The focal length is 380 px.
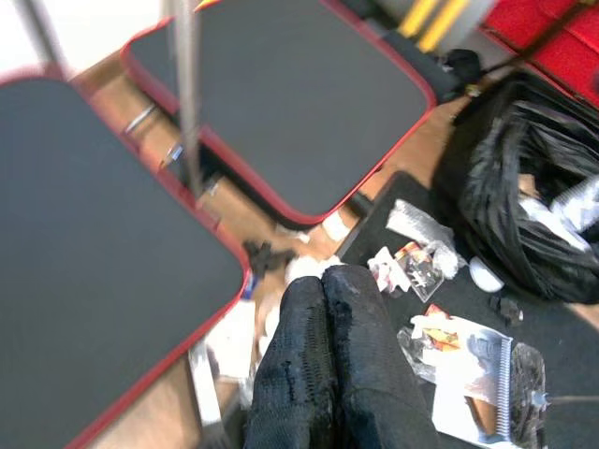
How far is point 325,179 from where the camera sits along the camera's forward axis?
342 millimetres

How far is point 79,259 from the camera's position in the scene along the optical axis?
26.5 cm

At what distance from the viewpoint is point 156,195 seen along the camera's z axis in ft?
1.002

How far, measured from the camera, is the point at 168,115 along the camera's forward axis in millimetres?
352

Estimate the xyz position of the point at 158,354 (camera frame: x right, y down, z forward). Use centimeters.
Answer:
(-9.6, 8.6, 24.7)

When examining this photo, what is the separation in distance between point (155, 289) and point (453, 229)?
885 mm

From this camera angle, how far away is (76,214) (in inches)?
11.06

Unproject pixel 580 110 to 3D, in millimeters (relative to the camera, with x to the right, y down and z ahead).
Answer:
(684, -280, 942)

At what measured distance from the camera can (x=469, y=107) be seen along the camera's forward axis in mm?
1096

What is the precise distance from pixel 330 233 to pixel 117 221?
0.652 metres

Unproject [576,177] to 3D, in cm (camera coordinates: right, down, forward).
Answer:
(67.0, -11.5, 93.7)

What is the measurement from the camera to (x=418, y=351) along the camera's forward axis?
83.3 centimetres

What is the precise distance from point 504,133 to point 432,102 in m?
0.523

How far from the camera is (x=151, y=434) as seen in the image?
0.638 m

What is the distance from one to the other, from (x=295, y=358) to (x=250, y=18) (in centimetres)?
42.6

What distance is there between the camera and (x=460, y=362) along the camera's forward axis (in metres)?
0.866

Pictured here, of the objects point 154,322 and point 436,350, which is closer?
point 154,322

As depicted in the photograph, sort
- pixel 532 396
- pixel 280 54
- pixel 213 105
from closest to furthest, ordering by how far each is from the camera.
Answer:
pixel 213 105
pixel 280 54
pixel 532 396

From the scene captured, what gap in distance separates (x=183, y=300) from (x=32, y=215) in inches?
5.00

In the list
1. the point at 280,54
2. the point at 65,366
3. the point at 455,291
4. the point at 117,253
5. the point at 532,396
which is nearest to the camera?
the point at 65,366

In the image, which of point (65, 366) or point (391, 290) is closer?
point (65, 366)

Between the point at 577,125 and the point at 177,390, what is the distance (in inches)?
42.23

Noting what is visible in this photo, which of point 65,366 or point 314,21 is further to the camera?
point 314,21
